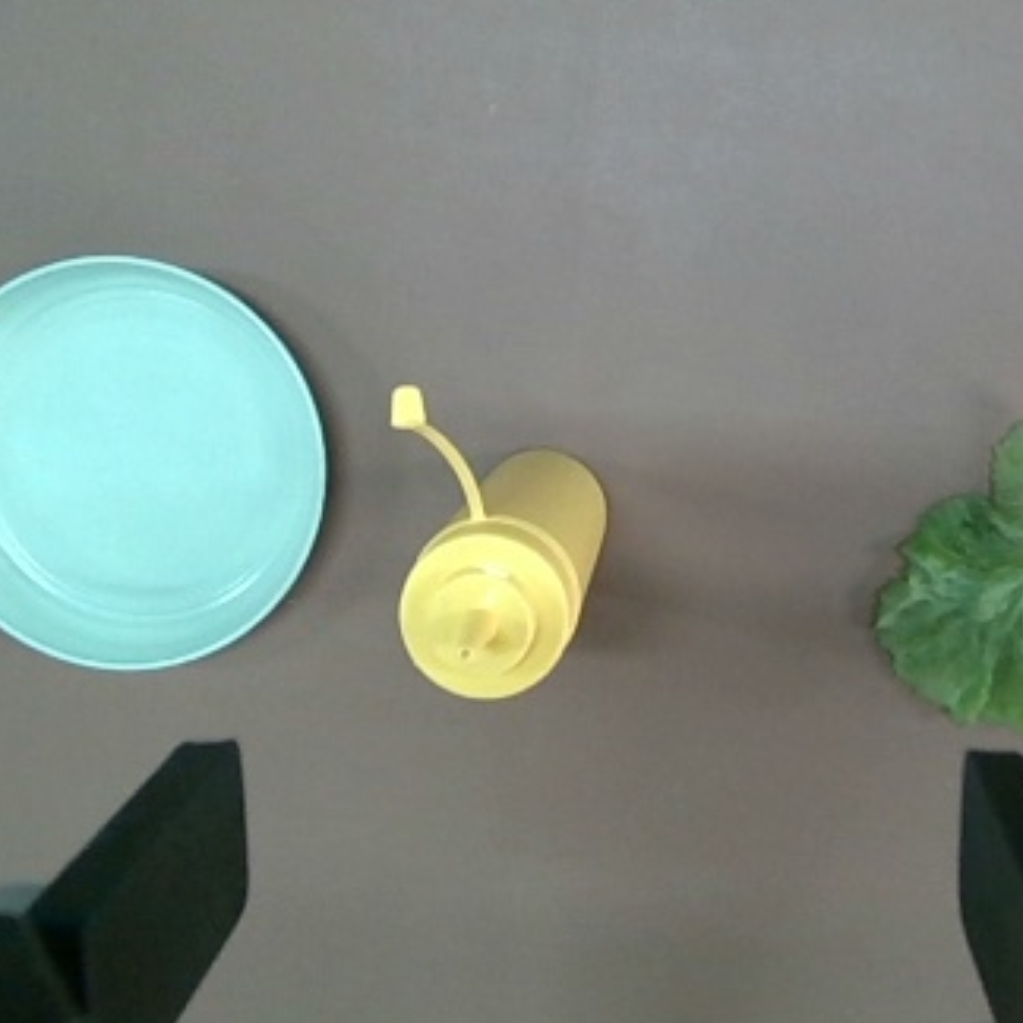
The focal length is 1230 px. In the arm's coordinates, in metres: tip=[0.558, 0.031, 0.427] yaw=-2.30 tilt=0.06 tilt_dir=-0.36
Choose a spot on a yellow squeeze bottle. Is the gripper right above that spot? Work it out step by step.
Yellow squeeze bottle: pixel (494, 592)
Going straight down, the gripper lands at: (685, 409)
Gap right in the image ≈ -0.063 m
Gap up in the image ≈ -0.043 m
Image right, in the arm's axes = (cos(yaw), sin(yaw)) = (cos(-2.30), sin(-2.30)) = (-0.666, -0.746)
Image up, in the arm's axes = (-sin(yaw), cos(yaw)) = (0.746, -0.666)
Move = gap right * image right + gap up * image up = -0.063 * (-0.666, -0.746) + (-0.043) * (0.746, -0.666) = (0.010, 0.076) m
Target = tip + move = (0.558, 0.031) + (0.010, 0.076) = (0.568, 0.107) m
Length of the move = sqrt(0.010^2 + 0.076^2) = 0.077 m
Lined up (within 0.02 m)? 0.077 >= 0.02, so no
